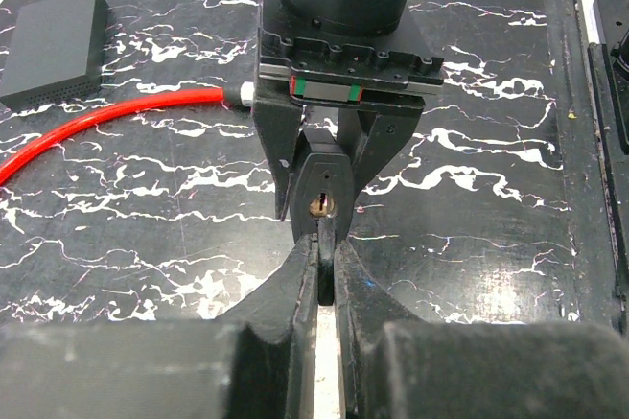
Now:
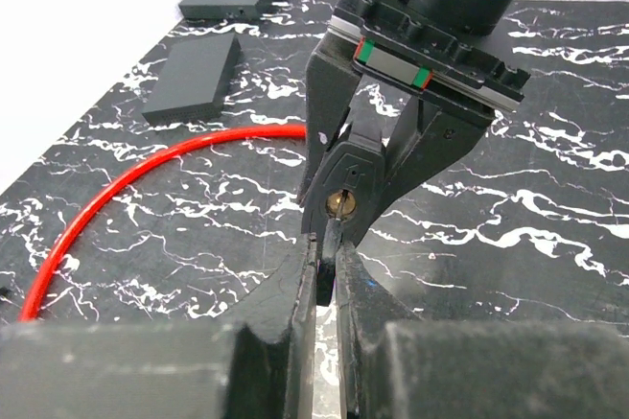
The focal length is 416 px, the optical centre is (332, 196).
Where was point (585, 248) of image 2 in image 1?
[500, 177]
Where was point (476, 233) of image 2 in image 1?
[399, 179]
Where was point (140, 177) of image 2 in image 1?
[14, 176]
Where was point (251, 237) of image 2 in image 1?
[165, 222]
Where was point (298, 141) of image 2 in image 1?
[198, 108]
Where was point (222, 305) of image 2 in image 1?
[147, 303]
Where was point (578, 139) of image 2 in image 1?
[481, 70]
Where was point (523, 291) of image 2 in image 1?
[451, 229]
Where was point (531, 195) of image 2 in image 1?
[445, 132]
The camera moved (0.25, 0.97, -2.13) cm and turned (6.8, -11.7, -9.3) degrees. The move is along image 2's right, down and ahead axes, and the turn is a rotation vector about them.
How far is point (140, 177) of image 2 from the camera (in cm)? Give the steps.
Match in image 1: (14, 176)
Lens distortion: small
With the camera's turn undone = (14, 176) rotated by (-6.8, 11.7, 9.3) degrees = (135, 186)
Shift in y = 186 − 177 = 9 px, too small to triangulate
Estimated depth ≈ 48.9 cm
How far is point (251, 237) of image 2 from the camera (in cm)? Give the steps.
Match in image 1: (165, 222)
Lens distortion: small
With the camera's turn undone = (165, 222) rotated by (-6.8, 11.7, 9.3) degrees = (250, 250)
Shift in y = 250 − 237 = 13 px
Pixels from centre = 250 − 196 = 54 px
Depth = (focal length × move down − pixels from centre × move ahead) ÷ shift = (416 × 0.97 − 54 × (-2.13)) ÷ 13 = (403.52 − (-115.02)) ÷ 13 = 518.54 ÷ 13 = 39.9 cm
